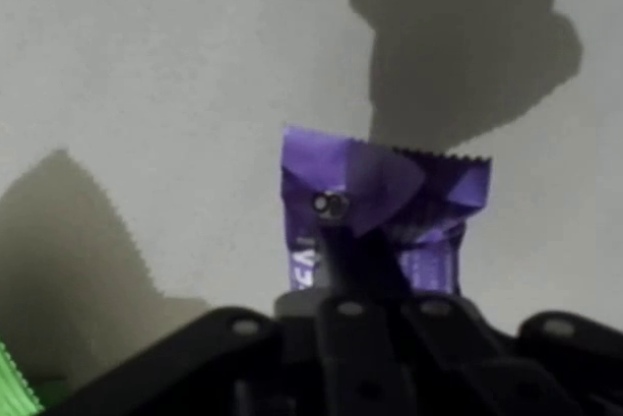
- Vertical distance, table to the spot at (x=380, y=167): 39 mm
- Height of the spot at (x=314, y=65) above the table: 0 mm
